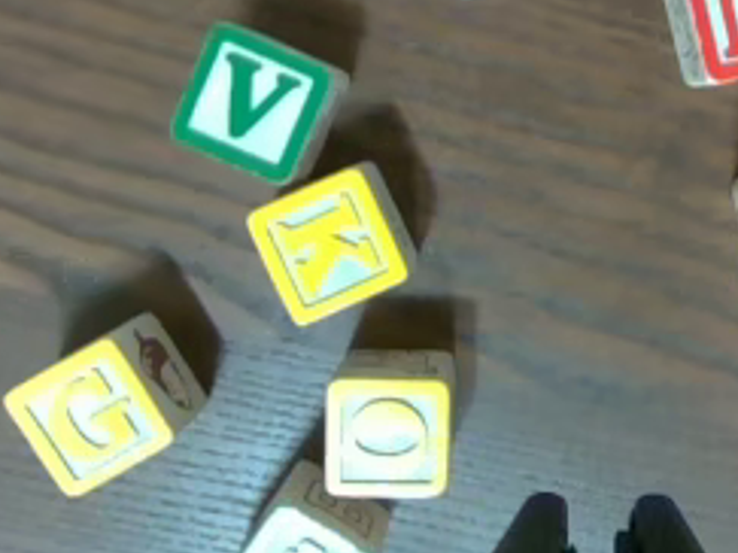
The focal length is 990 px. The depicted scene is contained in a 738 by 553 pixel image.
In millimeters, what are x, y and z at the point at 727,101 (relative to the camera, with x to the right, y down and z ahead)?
(98, -48, 256)

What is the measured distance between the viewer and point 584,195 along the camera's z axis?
26.5cm

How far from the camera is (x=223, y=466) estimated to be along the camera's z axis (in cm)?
29.0

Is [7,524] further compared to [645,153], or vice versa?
[7,524]

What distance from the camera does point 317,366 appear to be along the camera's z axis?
0.925 feet

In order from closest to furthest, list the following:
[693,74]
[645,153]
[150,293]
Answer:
[693,74]
[645,153]
[150,293]

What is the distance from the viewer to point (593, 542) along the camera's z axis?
281 millimetres

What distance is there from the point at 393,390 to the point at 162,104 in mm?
98

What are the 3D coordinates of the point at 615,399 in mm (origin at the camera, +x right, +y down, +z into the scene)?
(69, 35, 273)

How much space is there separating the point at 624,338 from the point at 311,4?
0.407 ft

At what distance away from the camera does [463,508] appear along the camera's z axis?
28.4 centimetres

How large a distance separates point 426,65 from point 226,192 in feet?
0.207

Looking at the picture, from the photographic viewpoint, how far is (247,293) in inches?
11.05

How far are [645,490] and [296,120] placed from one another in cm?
14.1

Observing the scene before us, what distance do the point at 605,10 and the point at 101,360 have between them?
0.154 metres

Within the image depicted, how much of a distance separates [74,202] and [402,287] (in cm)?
8.9

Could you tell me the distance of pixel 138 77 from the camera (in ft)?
0.900

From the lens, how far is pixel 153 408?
0.256 m

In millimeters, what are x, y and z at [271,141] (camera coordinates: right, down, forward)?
(-22, -32, 242)

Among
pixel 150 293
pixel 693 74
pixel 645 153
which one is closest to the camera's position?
pixel 693 74

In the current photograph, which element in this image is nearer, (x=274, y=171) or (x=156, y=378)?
(x=274, y=171)

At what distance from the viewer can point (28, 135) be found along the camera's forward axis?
0.920 feet

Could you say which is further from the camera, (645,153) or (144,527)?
(144,527)
